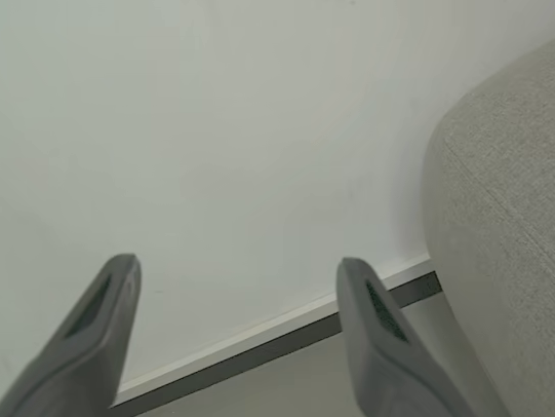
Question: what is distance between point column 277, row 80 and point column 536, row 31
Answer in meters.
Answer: About 0.277 m

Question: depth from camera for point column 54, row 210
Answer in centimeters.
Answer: About 59.8 cm

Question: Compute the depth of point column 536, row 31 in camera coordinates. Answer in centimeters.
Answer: About 54.8 cm

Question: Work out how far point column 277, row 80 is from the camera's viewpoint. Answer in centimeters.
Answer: About 54.7 cm

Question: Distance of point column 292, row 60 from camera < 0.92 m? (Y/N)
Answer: Y

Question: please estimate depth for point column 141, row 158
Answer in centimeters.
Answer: About 57.5 cm

